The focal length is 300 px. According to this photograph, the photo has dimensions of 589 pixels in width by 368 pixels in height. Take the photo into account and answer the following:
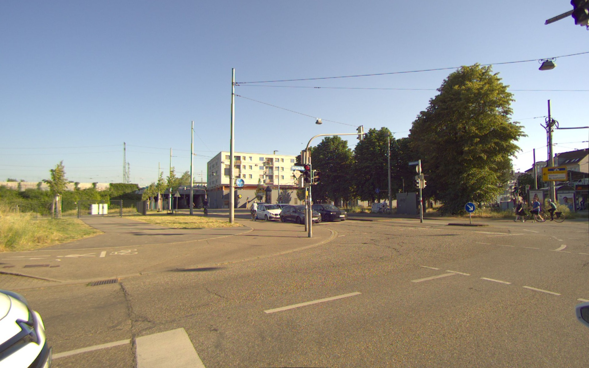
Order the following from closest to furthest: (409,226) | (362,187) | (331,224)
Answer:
(409,226)
(331,224)
(362,187)

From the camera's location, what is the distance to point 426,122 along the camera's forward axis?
34110 mm

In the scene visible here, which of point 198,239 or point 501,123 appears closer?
point 198,239

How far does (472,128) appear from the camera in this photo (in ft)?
97.2

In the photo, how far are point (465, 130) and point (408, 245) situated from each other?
88.3 feet

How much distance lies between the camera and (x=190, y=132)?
113 ft

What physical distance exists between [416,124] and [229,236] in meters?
27.1

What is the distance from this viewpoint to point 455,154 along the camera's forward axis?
106ft

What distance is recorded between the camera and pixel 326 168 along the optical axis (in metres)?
54.6

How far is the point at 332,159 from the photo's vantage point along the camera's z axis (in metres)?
53.8

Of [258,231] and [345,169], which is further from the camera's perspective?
[345,169]

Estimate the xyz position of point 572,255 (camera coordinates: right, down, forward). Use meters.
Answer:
(6.85, 1.65, 7.50)

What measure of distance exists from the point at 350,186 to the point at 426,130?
95.1 ft

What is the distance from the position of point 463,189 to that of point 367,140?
19.5 m

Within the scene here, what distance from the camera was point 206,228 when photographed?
15.8 meters

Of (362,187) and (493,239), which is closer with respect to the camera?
(493,239)

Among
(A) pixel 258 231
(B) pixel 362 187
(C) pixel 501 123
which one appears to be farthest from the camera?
(B) pixel 362 187

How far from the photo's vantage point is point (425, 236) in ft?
38.7

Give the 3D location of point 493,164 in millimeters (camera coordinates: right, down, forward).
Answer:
(23147, -2499, 35500)

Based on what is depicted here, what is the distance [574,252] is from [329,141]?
4798 centimetres

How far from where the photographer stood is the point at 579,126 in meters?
25.8

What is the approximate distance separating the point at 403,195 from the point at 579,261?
3148cm

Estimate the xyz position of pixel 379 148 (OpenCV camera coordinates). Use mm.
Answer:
(13260, -5875, 48518)
